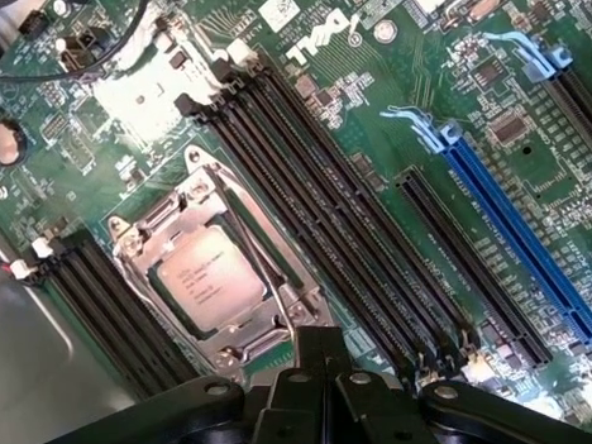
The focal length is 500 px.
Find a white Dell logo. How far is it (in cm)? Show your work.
Position in the image: (335, 23)
Opposite edges: (296, 61), (345, 18)
Apparent span = √((345 − 296)² + (61 − 18)²) = 65 px
Actual span ≈ 2.4 cm
Depth = focal length × actual span / apparent span = 500 × 2.4 / 65 = 18.5 cm
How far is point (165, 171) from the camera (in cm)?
22.4
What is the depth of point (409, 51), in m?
0.181
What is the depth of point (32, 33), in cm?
22.1
